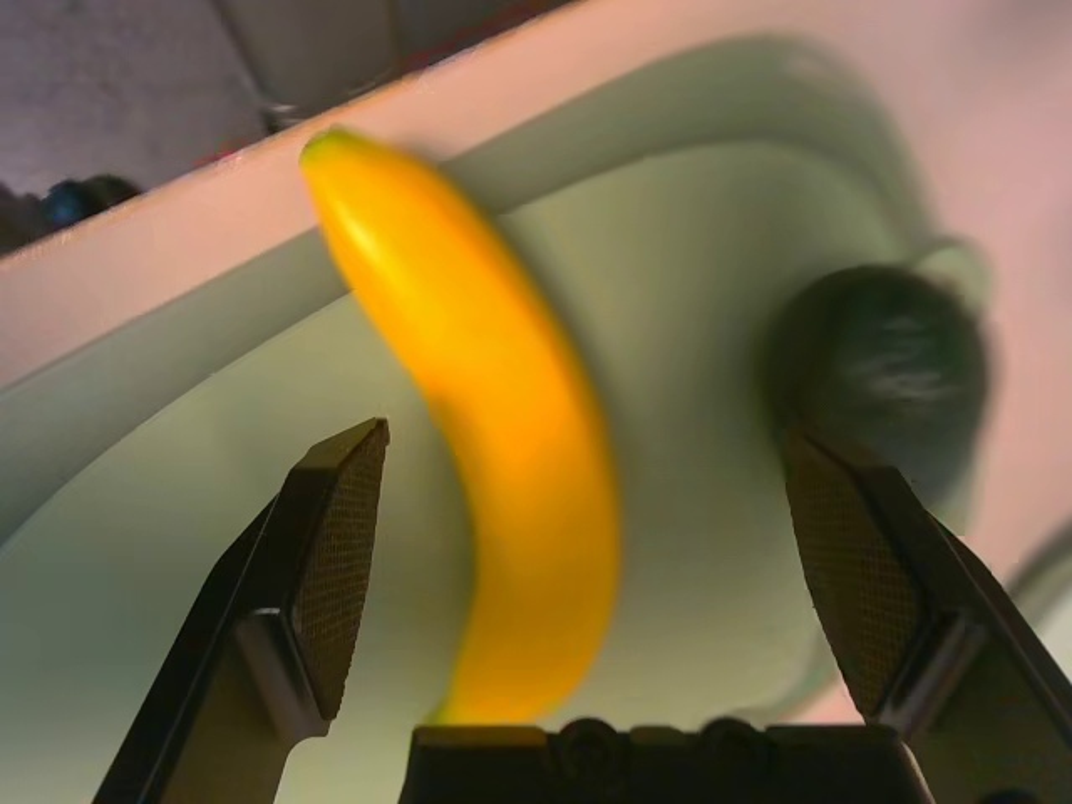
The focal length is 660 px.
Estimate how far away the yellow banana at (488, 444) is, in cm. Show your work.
Physical span ≈ 15.0 cm
Edge pixels: (419, 161), (554, 709)
Span in pixels = sqrt((554 - 419)^2 + (709 - 161)^2) = 564 px
Distance from the camera = focal length * physical span / span in pixels = 660 * 15.0 / 564 = 17.6 cm
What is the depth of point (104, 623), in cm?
15.6
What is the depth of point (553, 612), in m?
0.172
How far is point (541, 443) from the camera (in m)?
0.160
